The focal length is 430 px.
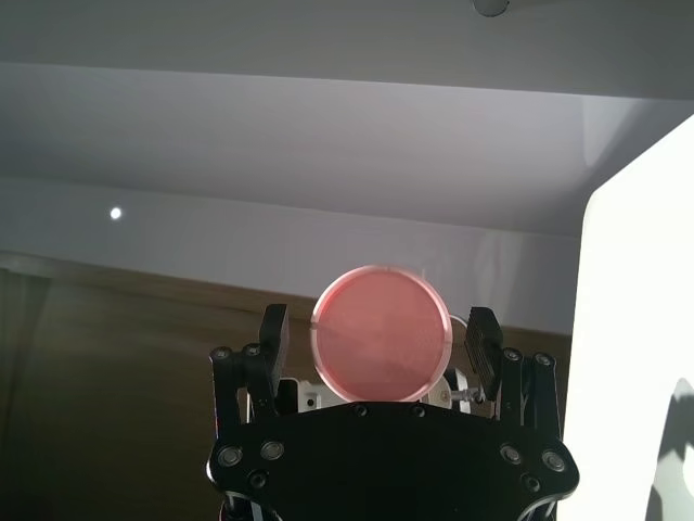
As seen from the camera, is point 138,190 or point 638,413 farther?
point 138,190

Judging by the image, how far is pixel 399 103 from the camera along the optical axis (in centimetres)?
64.2

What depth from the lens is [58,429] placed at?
122.5 centimetres

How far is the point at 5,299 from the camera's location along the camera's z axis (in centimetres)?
129.5

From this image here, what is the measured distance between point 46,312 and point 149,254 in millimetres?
388

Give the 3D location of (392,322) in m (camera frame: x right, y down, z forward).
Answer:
(0.016, 0.022, 0.160)

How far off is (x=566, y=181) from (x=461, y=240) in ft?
1.000

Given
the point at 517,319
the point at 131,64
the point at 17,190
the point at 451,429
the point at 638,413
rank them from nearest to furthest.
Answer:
1. the point at 451,429
2. the point at 638,413
3. the point at 131,64
4. the point at 517,319
5. the point at 17,190

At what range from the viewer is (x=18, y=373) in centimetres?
126.7

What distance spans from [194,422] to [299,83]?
92.6cm

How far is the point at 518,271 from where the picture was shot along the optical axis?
1.001 m

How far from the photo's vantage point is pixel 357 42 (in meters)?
0.629

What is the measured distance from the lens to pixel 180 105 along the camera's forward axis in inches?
29.45

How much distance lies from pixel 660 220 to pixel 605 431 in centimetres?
28.4

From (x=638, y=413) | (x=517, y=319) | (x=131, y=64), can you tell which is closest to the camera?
(x=638, y=413)

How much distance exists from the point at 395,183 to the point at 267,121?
0.292 meters

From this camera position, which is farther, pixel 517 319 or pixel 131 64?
pixel 517 319

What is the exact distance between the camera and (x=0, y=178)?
131.4cm

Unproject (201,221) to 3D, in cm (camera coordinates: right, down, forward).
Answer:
(-40.7, -11.9, 117.1)

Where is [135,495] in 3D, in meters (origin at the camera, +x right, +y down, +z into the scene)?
(-0.589, 0.632, 1.163)

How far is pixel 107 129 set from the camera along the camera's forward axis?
0.879 meters

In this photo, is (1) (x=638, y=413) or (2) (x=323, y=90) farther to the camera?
(2) (x=323, y=90)

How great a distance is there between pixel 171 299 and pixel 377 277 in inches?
44.70
